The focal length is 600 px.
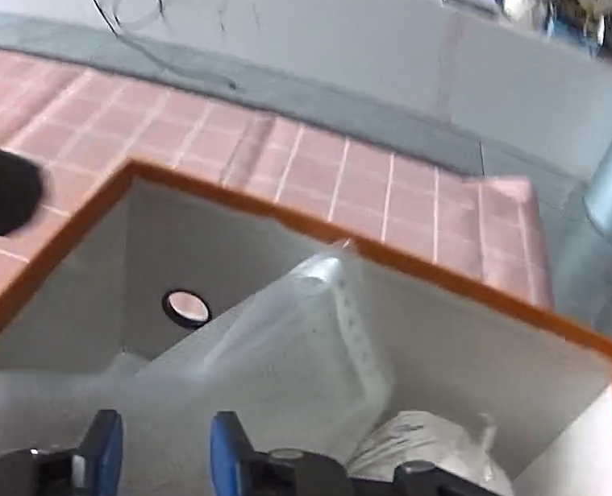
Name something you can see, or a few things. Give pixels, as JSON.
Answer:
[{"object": "knotted white plastic bag", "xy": [429, 449]}, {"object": "clear bubble-wrap packing bag", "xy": [292, 353]}]

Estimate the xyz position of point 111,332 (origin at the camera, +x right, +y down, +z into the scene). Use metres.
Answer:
(-0.086, 0.038, 0.259)

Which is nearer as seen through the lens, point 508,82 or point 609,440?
point 609,440

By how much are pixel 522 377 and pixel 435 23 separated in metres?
1.24

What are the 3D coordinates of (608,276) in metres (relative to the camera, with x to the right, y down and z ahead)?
(0.673, 0.052, 1.210)

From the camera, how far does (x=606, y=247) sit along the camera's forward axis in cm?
129.0

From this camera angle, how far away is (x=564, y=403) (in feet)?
0.74

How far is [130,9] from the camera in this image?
141.1 cm

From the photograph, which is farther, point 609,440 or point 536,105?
point 536,105

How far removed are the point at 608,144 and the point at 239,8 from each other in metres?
0.97

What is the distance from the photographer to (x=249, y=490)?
0.09 meters

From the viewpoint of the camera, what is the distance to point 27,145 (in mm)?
393

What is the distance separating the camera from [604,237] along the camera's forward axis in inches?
51.97

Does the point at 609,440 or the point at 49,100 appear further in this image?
the point at 49,100

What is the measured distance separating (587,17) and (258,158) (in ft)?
4.20

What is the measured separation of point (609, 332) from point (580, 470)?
39.57 inches

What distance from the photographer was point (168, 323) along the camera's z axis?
26.2cm

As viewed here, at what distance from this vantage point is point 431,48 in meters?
1.35
